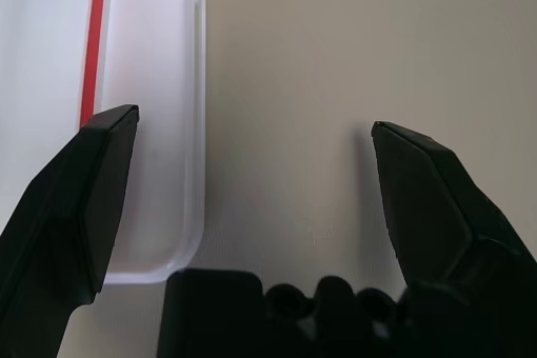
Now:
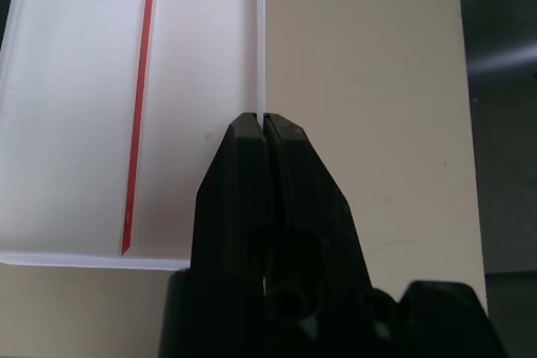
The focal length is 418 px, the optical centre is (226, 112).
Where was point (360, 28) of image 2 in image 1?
[509, 157]
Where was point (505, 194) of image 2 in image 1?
out of view
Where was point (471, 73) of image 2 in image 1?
out of view
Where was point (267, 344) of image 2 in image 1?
on the gripper
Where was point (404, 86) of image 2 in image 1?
out of view
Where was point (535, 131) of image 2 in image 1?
out of view
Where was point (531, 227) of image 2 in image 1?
out of view
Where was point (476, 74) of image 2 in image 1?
out of view
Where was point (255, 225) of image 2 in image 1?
on the gripper
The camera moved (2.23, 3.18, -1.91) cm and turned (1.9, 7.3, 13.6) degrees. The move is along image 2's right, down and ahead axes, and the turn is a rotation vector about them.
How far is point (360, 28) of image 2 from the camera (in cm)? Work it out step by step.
Same point in image 1: (509, 157)
Lens distortion: small
With the camera's turn undone = (509, 157) rotated by (-1.9, -7.3, -13.6) degrees = (442, 110)
Disparity in x = 442 - 360 = 82 px
Pixels from centre = 442 - 226 = 216 px
Depth = (focal length · move right - pixels from centre · move ahead) / disparity = (418 · 2.23 - 216 · (-1.91)) / 82 = (932.14 - (-412.56)) / 82 = 1344.7 / 82 = 16.4 cm
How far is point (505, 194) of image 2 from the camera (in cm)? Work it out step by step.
Same point in image 1: out of view, so can't triangulate
Estimated depth ≈ 81.6 cm
